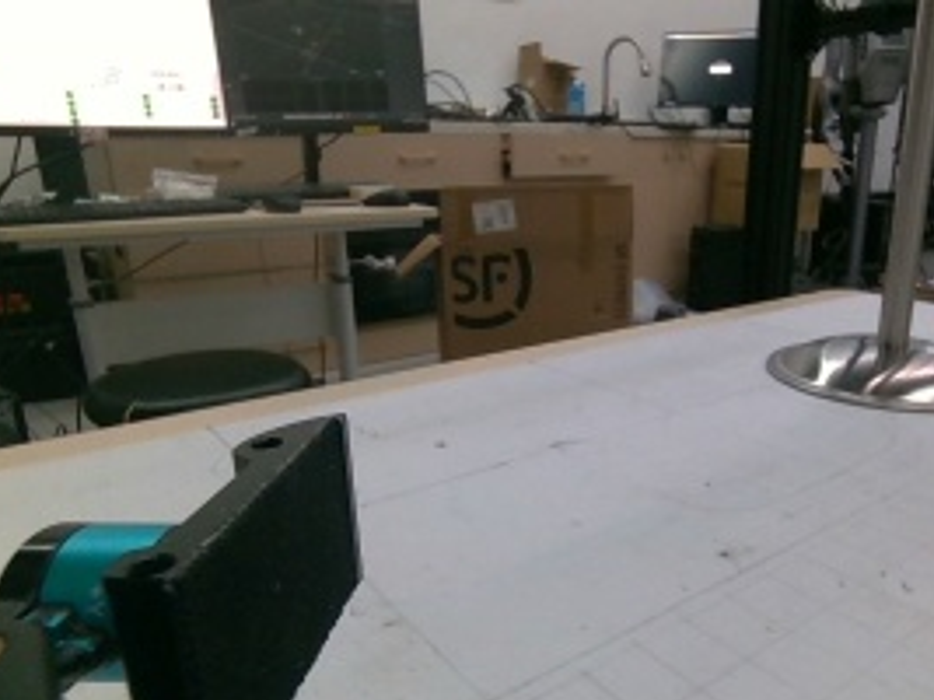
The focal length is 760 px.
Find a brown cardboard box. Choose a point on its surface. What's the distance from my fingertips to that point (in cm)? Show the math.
Where the fingertips would meet: pixel (653, 462), depth ~ 11.2 cm
Brown cardboard box: pixel (536, 253), depth ~ 196.1 cm
Ahead = object depth - fingertip depth = 196.1 - 11.2 = 184.9 cm
Right of the fingertips ~ -12.4 cm
Down from the fingertips ~ -42.8 cm
Total distance = sqrt(ahead**2 + right**2 + down**2) = sqrt(184.9**2 + (-12.4)**2 + (-42.8)**2) = 190.2 cm
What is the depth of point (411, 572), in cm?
25.0
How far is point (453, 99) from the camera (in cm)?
289.6
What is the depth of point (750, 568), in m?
0.254
